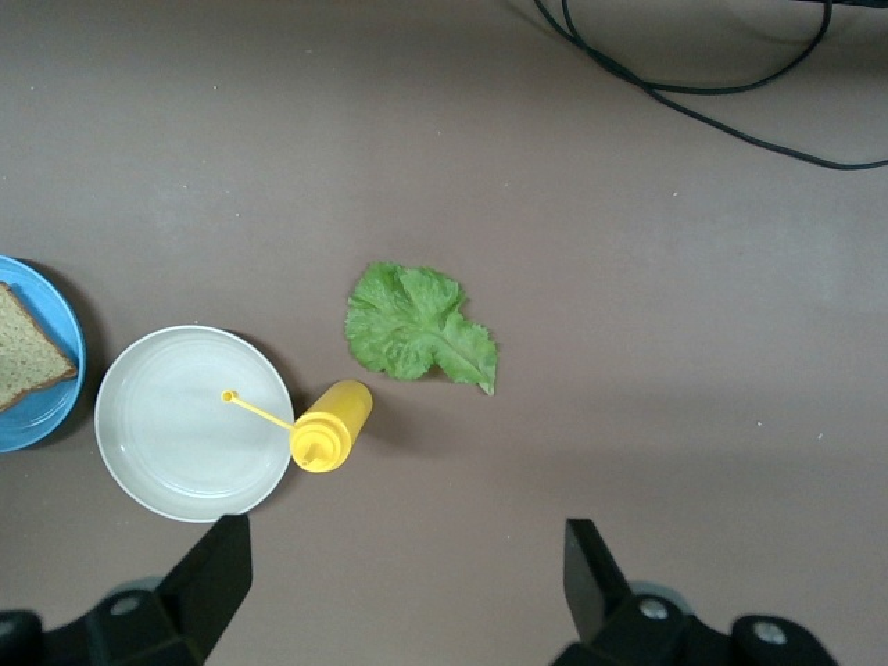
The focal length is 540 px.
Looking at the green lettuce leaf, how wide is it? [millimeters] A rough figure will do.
about 142 millimetres
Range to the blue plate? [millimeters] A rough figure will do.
about 535 millimetres
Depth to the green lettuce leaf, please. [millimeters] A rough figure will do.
about 535 millimetres
